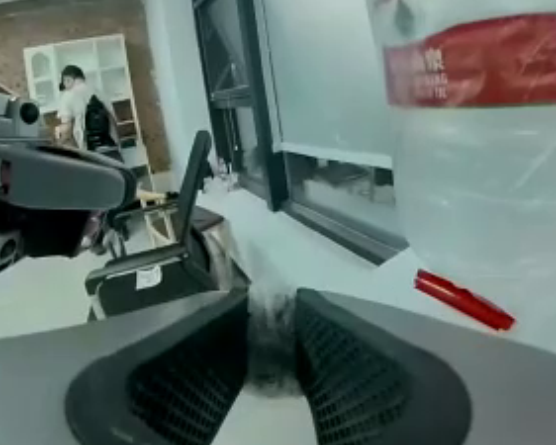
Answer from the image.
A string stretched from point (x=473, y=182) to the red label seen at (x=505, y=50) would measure 9.2 cm.
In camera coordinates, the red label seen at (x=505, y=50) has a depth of 13.1 cm.
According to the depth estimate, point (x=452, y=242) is 23.9 cm from the camera.
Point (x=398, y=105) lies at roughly 23.2 cm from the camera.
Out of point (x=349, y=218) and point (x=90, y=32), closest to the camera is point (x=349, y=218).
